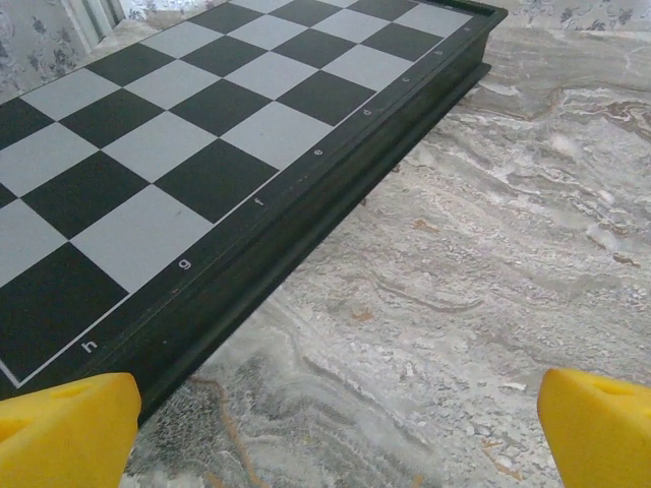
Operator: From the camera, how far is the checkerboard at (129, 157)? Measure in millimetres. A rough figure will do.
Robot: About 186 millimeters.
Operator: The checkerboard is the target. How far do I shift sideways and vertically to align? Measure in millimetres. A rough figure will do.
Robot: 97 millimeters to the left; 28 millimeters up.
